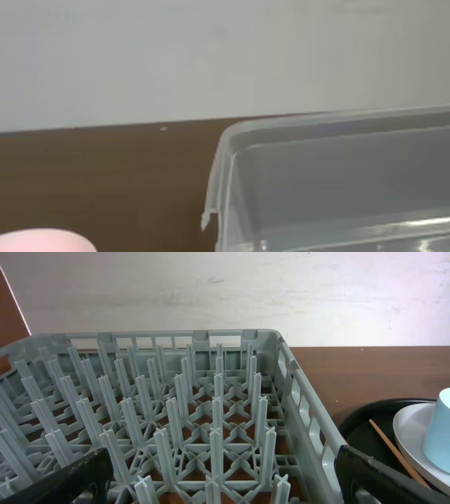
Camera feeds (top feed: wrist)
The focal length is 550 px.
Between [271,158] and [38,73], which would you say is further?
[38,73]

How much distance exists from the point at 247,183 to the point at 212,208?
0.303 ft

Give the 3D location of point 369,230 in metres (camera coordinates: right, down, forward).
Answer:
(0.105, 0.077, 0.387)

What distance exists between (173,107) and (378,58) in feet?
0.782

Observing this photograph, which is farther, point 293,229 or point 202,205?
point 202,205

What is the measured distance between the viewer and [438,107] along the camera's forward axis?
34.9 centimetres

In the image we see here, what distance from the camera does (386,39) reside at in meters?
0.588

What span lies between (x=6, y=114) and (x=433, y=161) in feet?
1.629

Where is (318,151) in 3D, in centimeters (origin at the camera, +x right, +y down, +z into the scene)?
(6.2, 1.7, 35.8)

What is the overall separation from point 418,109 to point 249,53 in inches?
11.46

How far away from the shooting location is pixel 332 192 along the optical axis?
1.227ft

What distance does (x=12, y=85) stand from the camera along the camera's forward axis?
661 mm

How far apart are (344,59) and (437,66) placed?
10.7 centimetres

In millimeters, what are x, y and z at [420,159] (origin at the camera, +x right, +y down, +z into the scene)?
(135, 23, 362)

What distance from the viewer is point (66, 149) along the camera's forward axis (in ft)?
2.038

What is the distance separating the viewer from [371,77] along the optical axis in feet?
1.996

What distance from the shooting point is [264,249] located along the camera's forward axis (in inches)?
15.17

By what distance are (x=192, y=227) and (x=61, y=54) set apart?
0.285m

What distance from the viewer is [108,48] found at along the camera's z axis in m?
0.630

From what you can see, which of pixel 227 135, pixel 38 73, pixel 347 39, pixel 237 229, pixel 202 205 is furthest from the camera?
pixel 38 73

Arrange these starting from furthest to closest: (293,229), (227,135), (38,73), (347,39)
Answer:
(38,73), (347,39), (293,229), (227,135)

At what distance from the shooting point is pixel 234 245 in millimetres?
279

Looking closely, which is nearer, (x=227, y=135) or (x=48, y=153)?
(x=227, y=135)
